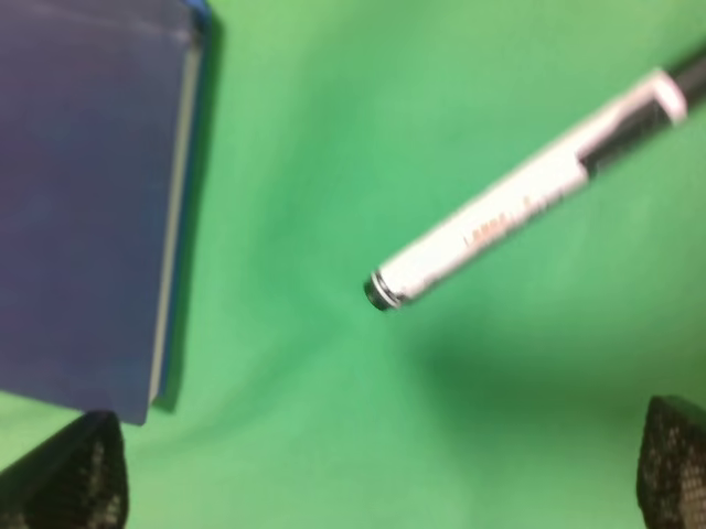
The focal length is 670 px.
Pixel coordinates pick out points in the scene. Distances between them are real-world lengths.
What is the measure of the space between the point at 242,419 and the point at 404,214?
4.24 inches

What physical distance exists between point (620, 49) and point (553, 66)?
0.019 meters

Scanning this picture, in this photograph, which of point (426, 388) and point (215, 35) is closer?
point (215, 35)

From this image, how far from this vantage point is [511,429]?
10.10 inches

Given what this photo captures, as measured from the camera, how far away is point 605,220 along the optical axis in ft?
0.720

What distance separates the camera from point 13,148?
225 mm

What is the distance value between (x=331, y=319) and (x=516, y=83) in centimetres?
10.2

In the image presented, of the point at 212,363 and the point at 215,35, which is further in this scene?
the point at 212,363

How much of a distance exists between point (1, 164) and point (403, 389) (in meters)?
0.161

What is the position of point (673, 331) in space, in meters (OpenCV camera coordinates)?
(0.109, 0.023, 0.233)

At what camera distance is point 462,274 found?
0.232 m

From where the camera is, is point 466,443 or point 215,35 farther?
point 466,443

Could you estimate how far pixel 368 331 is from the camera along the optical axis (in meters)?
0.245

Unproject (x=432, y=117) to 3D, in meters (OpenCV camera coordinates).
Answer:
(0.024, -0.047, 0.211)

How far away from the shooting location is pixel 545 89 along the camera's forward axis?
0.674 ft

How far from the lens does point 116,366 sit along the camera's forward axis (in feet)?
0.841

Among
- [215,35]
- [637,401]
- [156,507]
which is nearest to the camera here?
[215,35]

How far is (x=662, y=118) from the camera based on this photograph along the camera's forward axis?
0.195 metres

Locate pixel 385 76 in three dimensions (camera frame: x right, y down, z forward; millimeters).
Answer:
(9, -58, 208)

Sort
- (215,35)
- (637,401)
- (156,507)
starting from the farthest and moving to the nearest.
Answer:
(156,507), (637,401), (215,35)

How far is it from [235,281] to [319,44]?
3.43 inches

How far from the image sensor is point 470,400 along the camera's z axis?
0.830 ft

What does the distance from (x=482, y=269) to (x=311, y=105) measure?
3.13 inches
